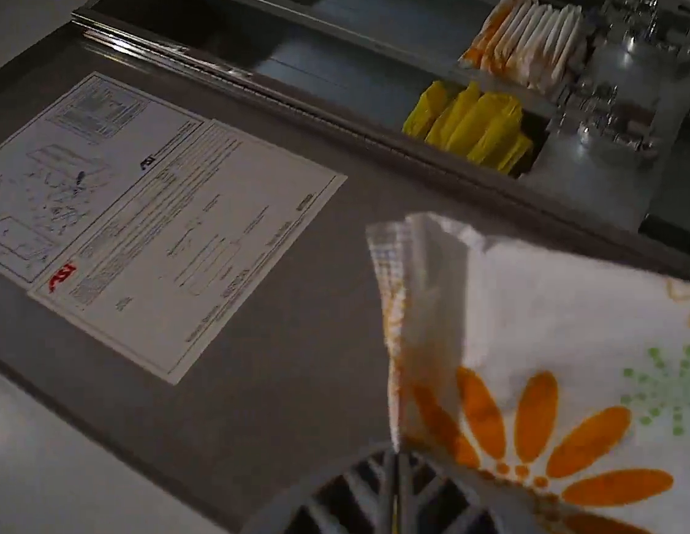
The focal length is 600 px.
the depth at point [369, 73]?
60.0 centimeters
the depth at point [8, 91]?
54.3 centimeters
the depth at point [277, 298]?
40.8 centimeters
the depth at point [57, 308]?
40.3 centimeters
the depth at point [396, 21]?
68.0 centimeters
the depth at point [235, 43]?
68.8 centimeters
